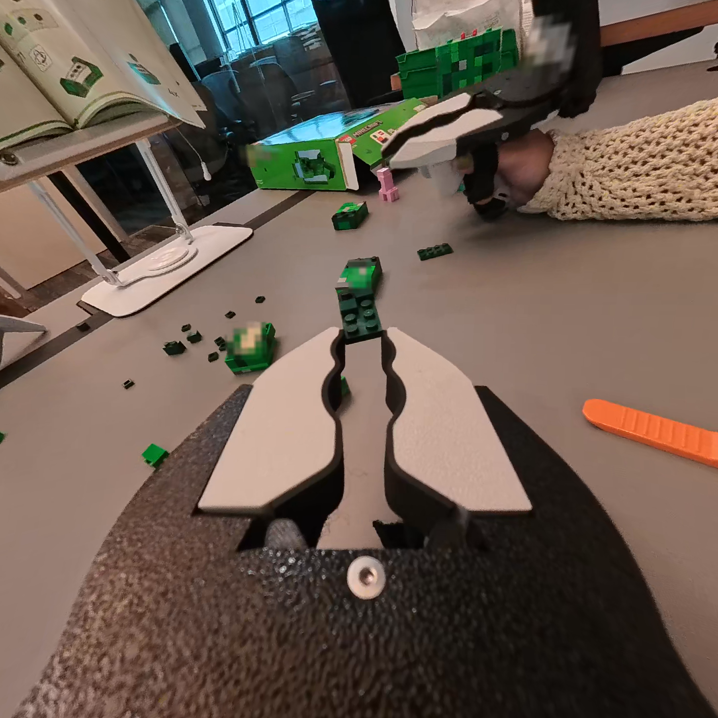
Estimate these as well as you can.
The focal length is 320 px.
Of the two, the white stand at pixel [167, 270] and the green set box at pixel [312, 164], which is closest to the camera? Answer in JSON. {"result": "white stand"}
how far away is the orange brick separator at pixel [663, 435] from the camera in this shot
Answer in m. A rough figure will do. Answer in JSON. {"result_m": 0.15}
Where along the depth axis is the point at [532, 676], counting from the camera, in m? A rough figure will do. Answer in JSON. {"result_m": 0.04}
Where along the depth axis is the dark green studded plate at pixel [360, 316], counting from the camera, in m? A rough figure will do. Answer in JSON. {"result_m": 0.14}
Check whether the open instruction booklet at pixel [55, 54] lies at a greater depth than the point at [146, 195]. Answer in JSON. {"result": false}
From where this photo was taken, how far away is the large green build at pixel [461, 69], in m? A rough figure will do. Answer in JSON. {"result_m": 0.34}
How far into the scene is the point at [494, 155], counting from the camera, in m? A rough figure will do. Answer in JSON. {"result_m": 0.27}
Depth reading at the point at [664, 261], in m? A rough figure will do. Answer in JSON. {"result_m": 0.24}
